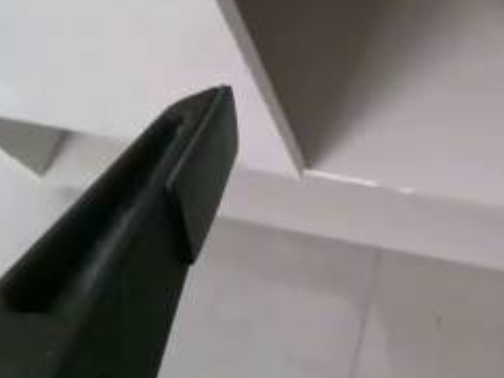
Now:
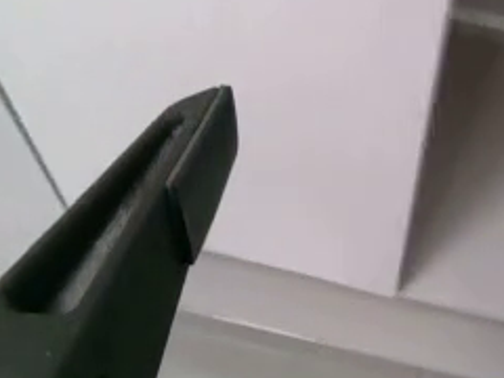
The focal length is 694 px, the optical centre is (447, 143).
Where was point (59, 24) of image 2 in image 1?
out of view
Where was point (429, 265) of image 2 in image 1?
[345, 139]
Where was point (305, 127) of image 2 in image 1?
out of view
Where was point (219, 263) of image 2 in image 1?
hidden
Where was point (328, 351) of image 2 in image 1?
[284, 232]
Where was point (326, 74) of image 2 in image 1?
out of view
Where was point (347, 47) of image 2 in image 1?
out of view
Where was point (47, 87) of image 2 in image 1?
out of view
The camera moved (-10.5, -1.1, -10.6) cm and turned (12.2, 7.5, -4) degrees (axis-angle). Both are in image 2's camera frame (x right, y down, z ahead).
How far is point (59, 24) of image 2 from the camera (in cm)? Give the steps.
Match in image 1: out of view, so can't triangulate
Estimated depth ≈ 36.5 cm
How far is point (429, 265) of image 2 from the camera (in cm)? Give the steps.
Match in image 1: (345, 139)
Lens distortion: small
With the camera's turn undone = (345, 139) rotated by (-12.2, -7.5, 4) degrees = (242, 280)
Shift in x = 242 - 429 = -187 px
Pixels from centre = 242 - 447 = -205 px
Depth = (focal length * move right - pixels from centre * move ahead) / shift = (694 * (-10.5) - (-205) * (-10.6)) / (-187) = (-7287 - 2173) / (-187) = -9460 / (-187) = 50.6 cm
